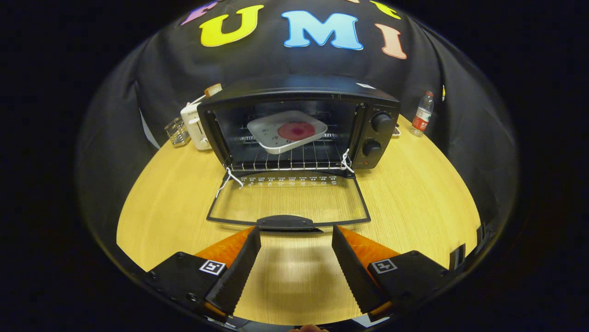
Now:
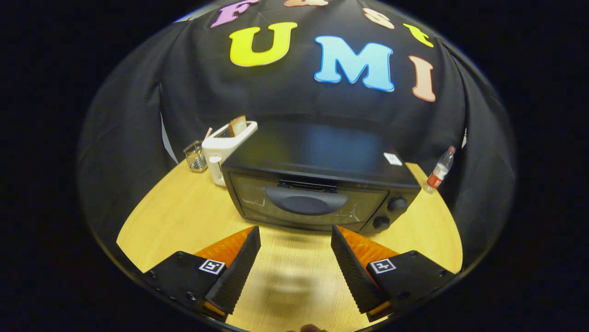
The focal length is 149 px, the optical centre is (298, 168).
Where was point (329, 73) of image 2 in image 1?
[297, 39]
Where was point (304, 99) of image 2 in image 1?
[276, 63]
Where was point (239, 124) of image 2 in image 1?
[214, 90]
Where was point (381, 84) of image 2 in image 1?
[349, 45]
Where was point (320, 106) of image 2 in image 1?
[293, 67]
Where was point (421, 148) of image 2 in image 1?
[403, 103]
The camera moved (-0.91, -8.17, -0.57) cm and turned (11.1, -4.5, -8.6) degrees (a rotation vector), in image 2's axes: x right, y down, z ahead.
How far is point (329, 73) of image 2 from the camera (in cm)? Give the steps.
Same point in image 1: (297, 39)
Lens distortion: too large to triangulate
Depth by eye ≈ 49.3 cm
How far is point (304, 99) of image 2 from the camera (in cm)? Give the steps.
Same point in image 1: (276, 63)
Lens distortion: too large to triangulate
Depth by eye ≈ 58.1 cm
